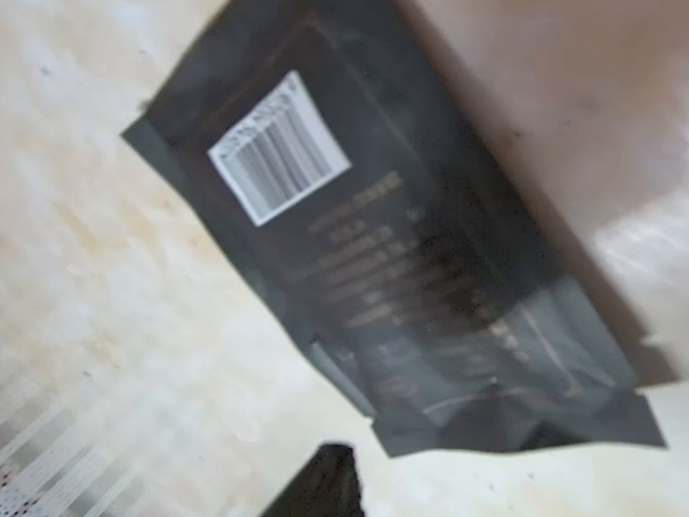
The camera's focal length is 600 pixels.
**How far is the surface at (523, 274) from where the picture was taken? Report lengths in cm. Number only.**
9.2

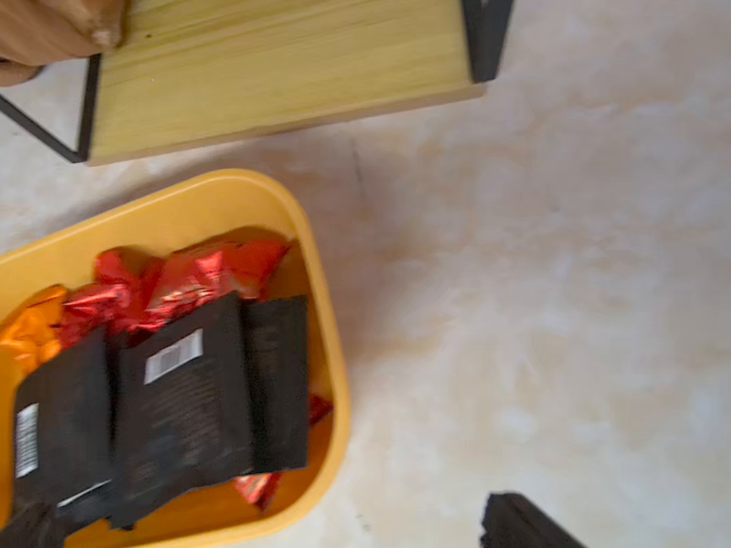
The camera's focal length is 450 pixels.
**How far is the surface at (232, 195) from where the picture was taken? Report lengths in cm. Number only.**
23.9

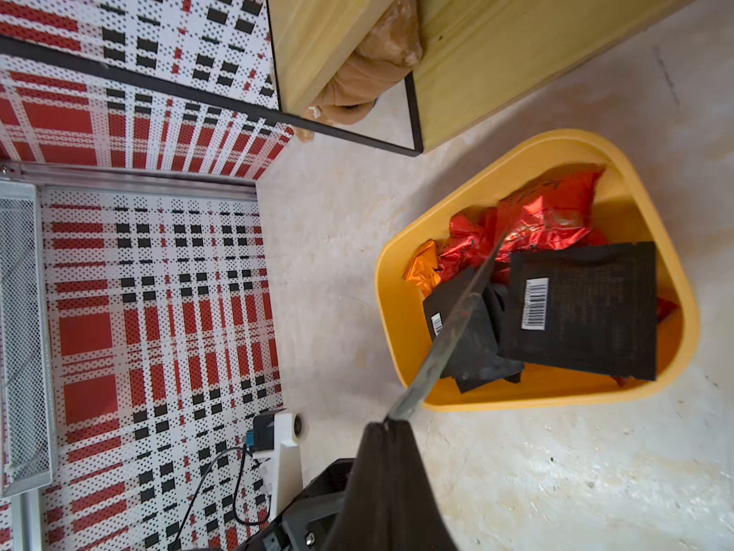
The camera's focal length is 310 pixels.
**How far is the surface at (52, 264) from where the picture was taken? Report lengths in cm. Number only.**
62.2

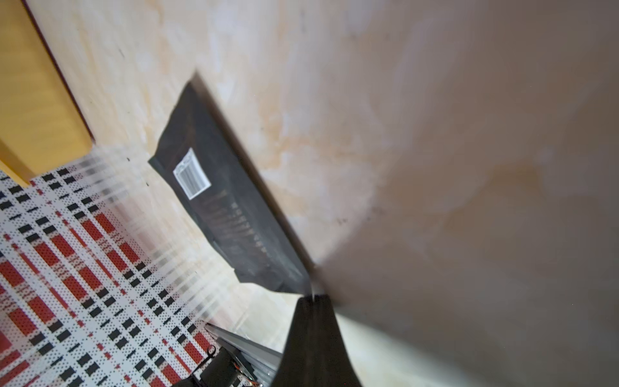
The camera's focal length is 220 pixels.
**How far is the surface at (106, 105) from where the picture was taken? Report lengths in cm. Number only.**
14.8

